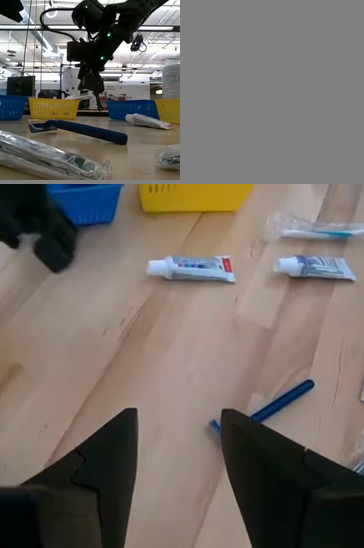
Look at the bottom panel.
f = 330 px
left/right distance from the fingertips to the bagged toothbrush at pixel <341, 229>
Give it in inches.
For the bagged toothbrush at pixel <341, 229>: 9 inches right.
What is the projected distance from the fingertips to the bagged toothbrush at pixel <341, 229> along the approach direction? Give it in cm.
Looks like 36 centimetres.
